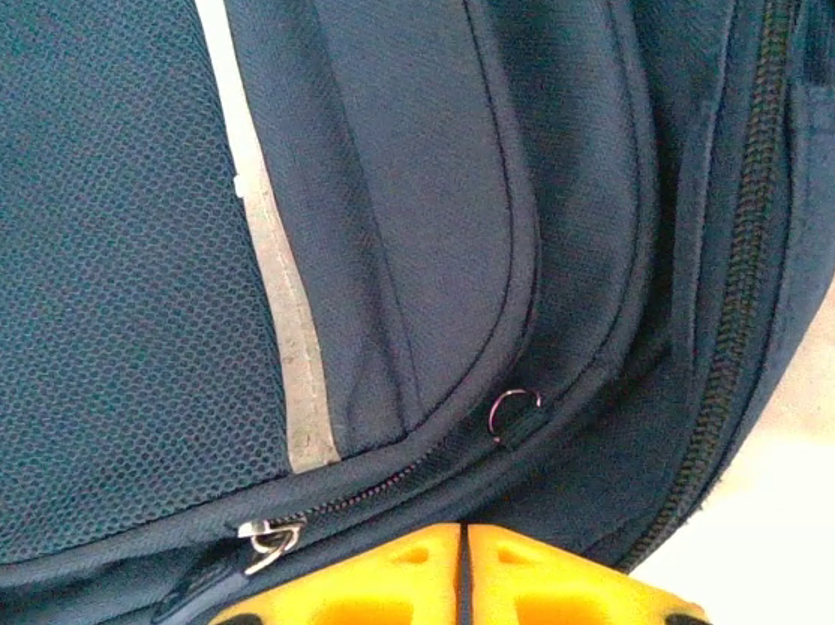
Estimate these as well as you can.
How far should you strafe to line up with the metal zip slider at <270, 538>? Tell me briefly.
Answer: I'd say 0.039 meters left.
How far does the TCP still need to travel forward to reach the level of the metal zip slider at <270, 538>? Tell me briefly.
Answer: Still 0.020 meters.
